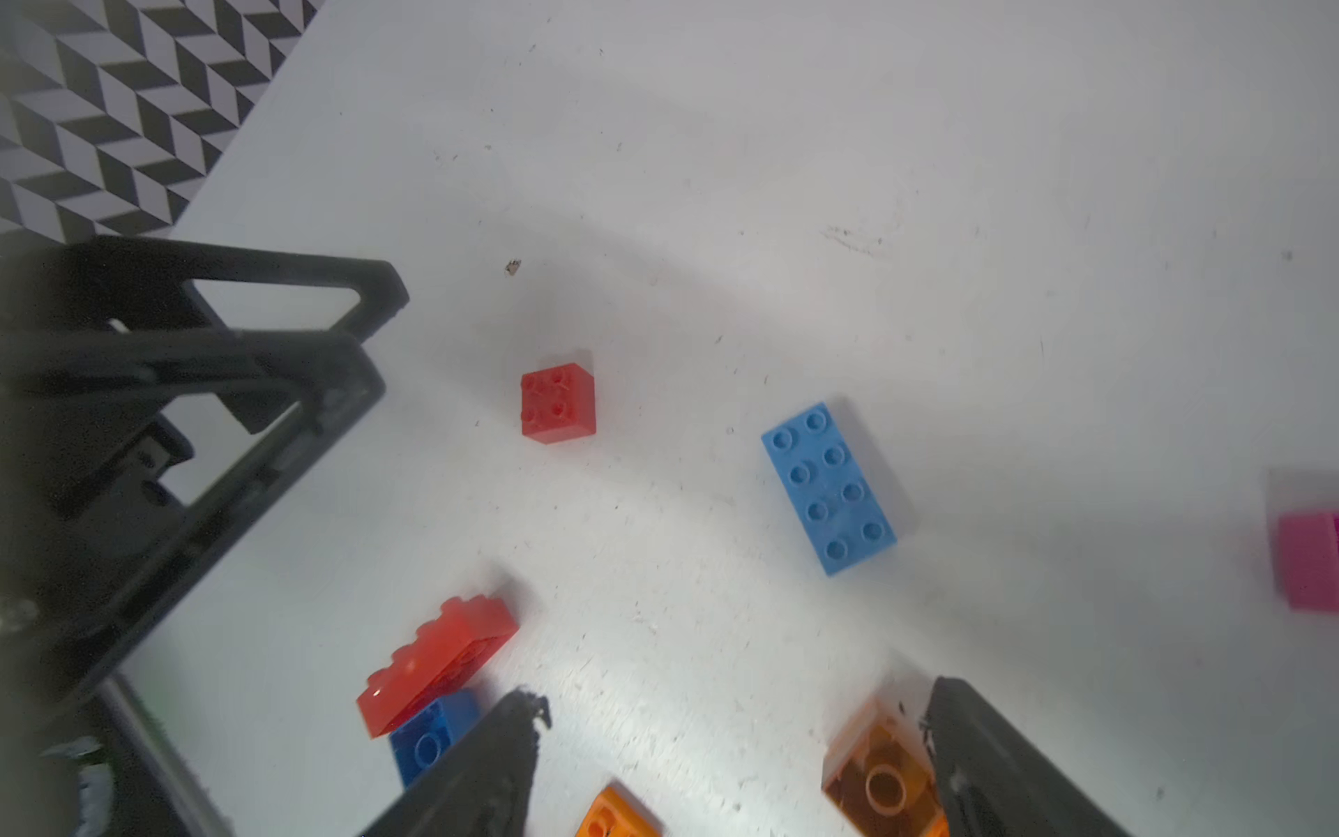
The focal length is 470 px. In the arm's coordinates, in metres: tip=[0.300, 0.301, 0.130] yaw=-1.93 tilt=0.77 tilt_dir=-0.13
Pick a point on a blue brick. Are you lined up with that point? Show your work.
Blue brick: pixel (848, 530)
Going straight down, the gripper lands at: (771, 640)
Offset right in the image: about 0.035 m
Offset up in the image: about 0.042 m
Image right, in the arm's axes = (cos(yaw), sin(yaw)) = (cos(-1.93), sin(-1.93)) = (-0.352, -0.936)
Image up, in the arm's axes = (-sin(yaw), cos(yaw)) = (0.936, -0.352)
Move = offset right * image right + offset up * image up = 0.035 * (-0.352, -0.936) + 0.042 * (0.936, -0.352) = (0.027, -0.048) m
Goal = tip + move = (0.300, 0.301) + (0.027, -0.048) = (0.327, 0.253) m
Length of the move = sqrt(0.027^2 + (-0.048)^2) = 0.055 m
Lined up (within 0.02 m)? 0.055 >= 0.02, so no
